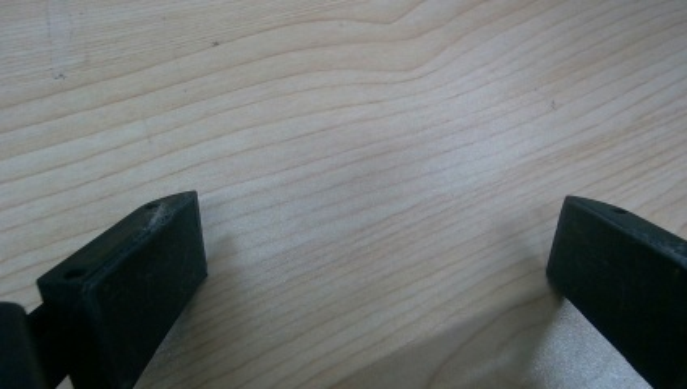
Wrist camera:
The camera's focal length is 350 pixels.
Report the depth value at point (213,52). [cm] 13 cm
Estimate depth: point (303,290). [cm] 10 cm
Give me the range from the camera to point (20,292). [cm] 10 cm
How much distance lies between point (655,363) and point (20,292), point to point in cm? 15 cm
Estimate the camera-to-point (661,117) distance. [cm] 12 cm
